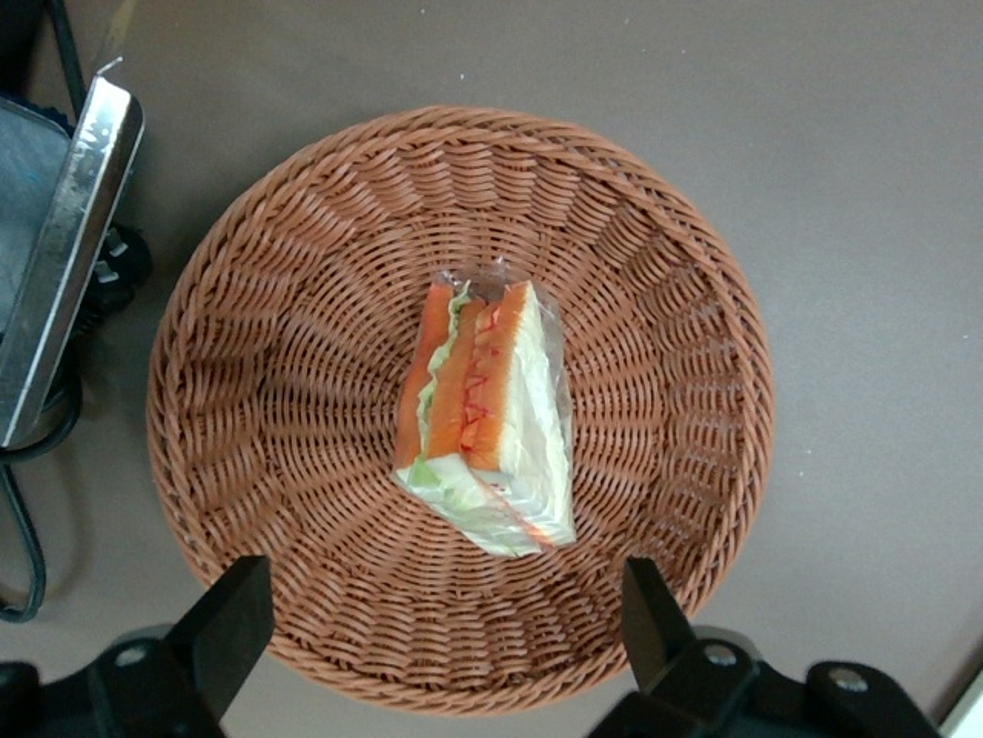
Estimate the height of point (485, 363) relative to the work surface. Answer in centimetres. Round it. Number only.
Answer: 9
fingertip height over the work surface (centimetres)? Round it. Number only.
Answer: 17
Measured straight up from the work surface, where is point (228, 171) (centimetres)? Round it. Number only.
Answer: 0
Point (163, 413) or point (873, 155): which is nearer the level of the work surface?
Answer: point (873, 155)
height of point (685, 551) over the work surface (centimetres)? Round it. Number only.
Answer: 5
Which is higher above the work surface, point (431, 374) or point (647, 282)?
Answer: point (431, 374)
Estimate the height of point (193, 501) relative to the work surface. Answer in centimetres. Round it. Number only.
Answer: 5
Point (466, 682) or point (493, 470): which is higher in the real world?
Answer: point (493, 470)
